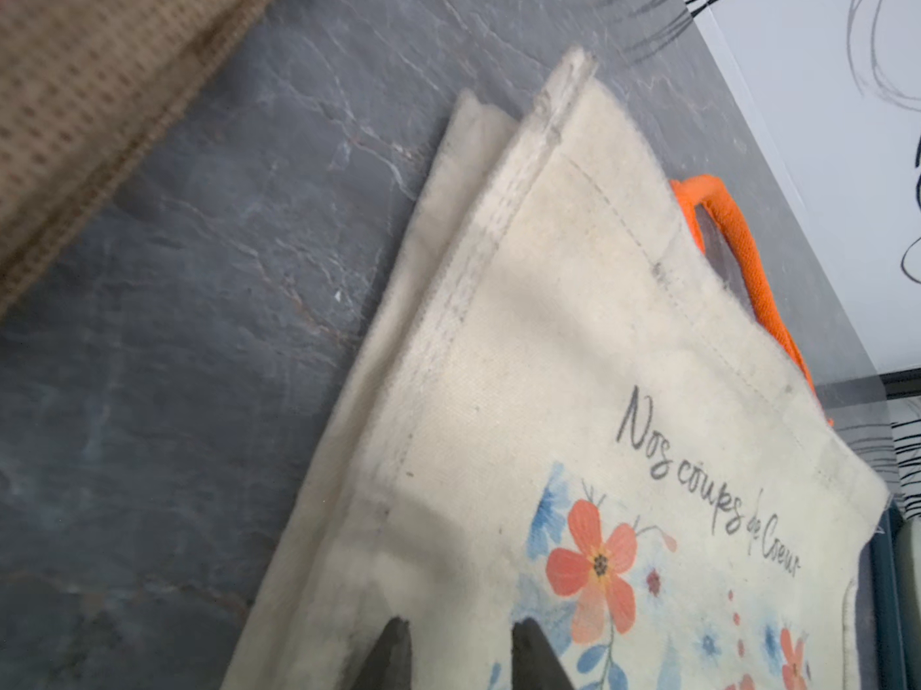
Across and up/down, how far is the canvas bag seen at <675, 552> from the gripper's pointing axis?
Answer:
It's 3.1 inches to the right and 1.5 inches down in the gripper's frame.
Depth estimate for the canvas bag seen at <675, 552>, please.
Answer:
Roughly 6.4 inches from the viewpoint.
